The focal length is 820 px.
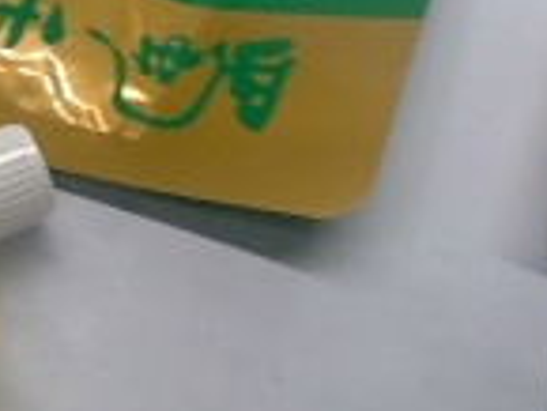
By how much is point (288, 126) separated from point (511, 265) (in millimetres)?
53

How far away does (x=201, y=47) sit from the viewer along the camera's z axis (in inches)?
7.63

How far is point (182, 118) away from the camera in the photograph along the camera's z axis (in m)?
0.18

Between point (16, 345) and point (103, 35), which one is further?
point (103, 35)

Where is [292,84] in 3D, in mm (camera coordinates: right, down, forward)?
(3, -26, 185)

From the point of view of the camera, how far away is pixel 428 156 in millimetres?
189

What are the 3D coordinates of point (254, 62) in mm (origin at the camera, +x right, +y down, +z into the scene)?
(-5, -32, 190)

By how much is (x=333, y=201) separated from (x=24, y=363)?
66 millimetres

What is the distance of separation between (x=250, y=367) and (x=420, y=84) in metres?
0.09

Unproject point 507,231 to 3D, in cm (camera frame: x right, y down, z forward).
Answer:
(4.7, 0.6, 17.9)

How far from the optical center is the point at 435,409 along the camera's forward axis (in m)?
0.15

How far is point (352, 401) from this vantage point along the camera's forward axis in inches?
5.97

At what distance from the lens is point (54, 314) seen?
0.508ft

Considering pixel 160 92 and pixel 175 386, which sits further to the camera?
pixel 160 92

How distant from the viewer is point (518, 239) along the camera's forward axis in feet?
0.59

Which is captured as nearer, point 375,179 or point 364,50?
point 375,179

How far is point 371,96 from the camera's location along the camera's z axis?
18.2 cm

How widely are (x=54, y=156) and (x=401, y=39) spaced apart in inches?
3.17

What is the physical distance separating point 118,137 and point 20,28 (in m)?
0.04

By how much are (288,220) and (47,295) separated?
52 mm

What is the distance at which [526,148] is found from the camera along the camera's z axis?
0.19m
